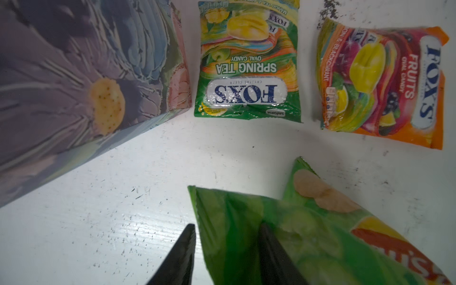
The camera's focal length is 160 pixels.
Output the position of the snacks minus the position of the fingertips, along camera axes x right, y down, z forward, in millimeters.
(23, -125, 95)

